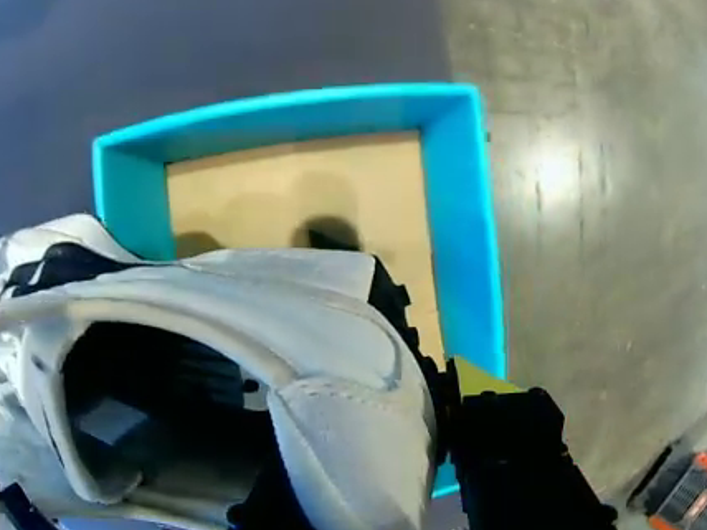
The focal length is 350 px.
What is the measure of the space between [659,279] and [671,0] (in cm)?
204.8

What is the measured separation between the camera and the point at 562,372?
1.405m

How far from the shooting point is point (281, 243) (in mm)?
363

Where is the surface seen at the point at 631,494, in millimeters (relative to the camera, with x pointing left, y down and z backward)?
(-2338, 2263, -1889)

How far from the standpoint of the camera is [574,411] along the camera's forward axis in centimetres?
147.8

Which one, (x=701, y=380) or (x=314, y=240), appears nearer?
(x=314, y=240)

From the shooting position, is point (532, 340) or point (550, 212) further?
point (532, 340)

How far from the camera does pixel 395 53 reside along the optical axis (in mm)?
342

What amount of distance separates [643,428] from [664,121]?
214.8 cm

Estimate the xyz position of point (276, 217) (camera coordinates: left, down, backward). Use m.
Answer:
(0.082, -0.048, -0.358)

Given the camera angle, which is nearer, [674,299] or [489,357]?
[489,357]

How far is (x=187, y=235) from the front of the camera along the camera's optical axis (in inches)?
13.82

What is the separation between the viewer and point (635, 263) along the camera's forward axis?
1357mm

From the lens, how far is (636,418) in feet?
5.308

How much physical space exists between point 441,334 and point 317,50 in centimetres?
36.0

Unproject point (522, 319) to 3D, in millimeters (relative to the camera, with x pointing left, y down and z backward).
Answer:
(-693, 241, -1316)

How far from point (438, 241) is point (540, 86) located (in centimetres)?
124.9

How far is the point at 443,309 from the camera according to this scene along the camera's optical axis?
0.381 meters

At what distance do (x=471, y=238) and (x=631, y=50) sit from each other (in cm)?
194.8

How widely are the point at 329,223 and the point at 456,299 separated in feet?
0.501

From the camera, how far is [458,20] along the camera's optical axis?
1.062m

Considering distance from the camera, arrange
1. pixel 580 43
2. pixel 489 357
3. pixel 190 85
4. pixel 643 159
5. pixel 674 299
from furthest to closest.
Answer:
pixel 674 299 > pixel 643 159 > pixel 580 43 > pixel 190 85 > pixel 489 357

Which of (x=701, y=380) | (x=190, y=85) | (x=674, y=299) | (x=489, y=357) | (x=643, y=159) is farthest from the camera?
(x=701, y=380)
